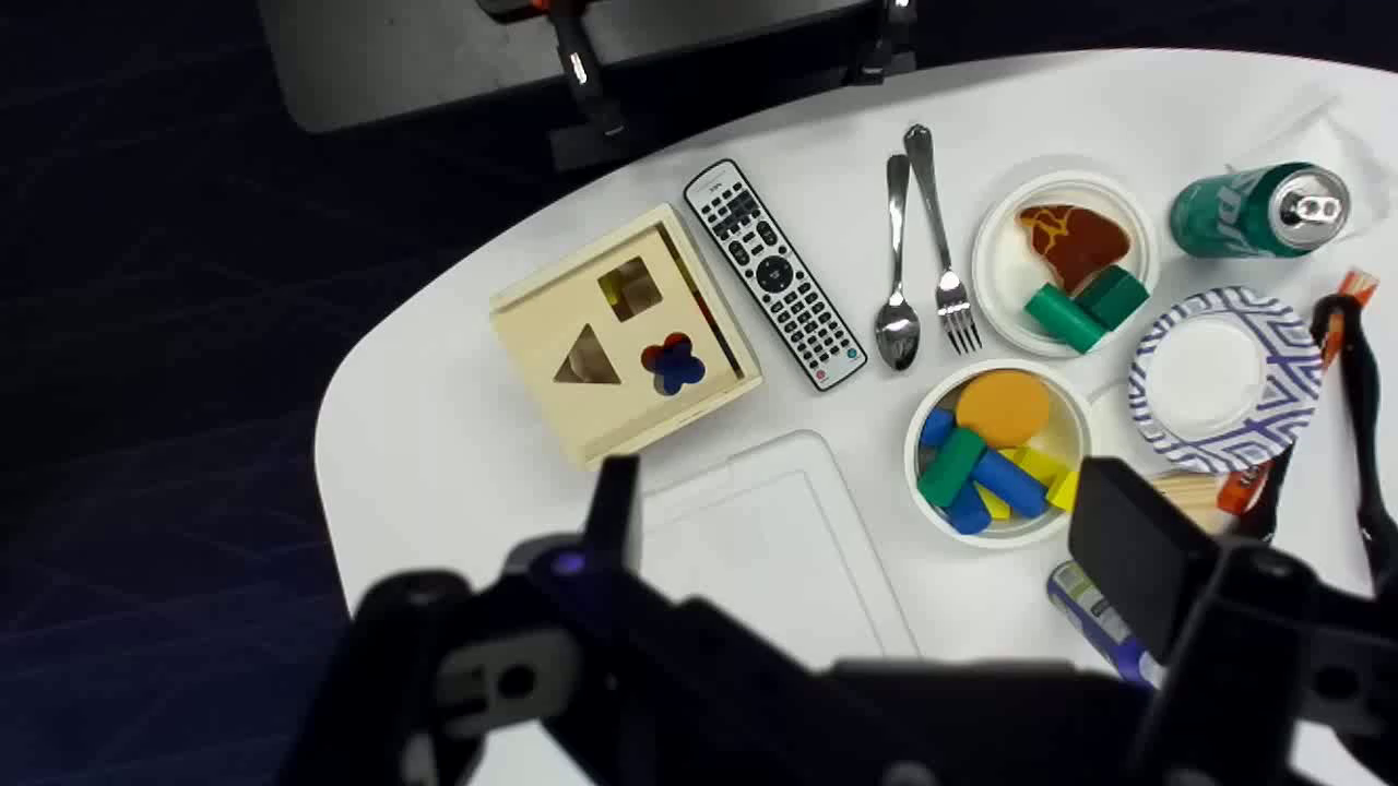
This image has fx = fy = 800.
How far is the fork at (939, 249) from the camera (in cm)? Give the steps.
True size ~ 19.4 cm
Opposite edges: (910, 127), (965, 353)
Apparent size = sqrt((965 - 910)**2 + (353 - 127)**2) = 233 px
Depth = focal length * true size / apparent size = 800 * 19.4 / 233 = 66.6 cm
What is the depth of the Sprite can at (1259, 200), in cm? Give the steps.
True size ~ 6.0 cm
Opposite edges: (1259, 168), (1259, 255)
Apparent size = 255 - 168 = 87 px
Depth = focal length * true size / apparent size = 800 * 6.0 / 87 = 55.2 cm
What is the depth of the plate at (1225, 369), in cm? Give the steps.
True size ~ 15.1 cm
Opposite edges: (1168, 311), (1280, 451)
Apparent size = sqrt((1280 - 1168)**2 + (451 - 311)**2) = 179 px
Depth = focal length * true size / apparent size = 800 * 15.1 / 179 = 67.5 cm
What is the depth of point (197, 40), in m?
1.407
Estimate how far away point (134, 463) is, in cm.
155.8
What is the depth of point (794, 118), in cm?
66.0
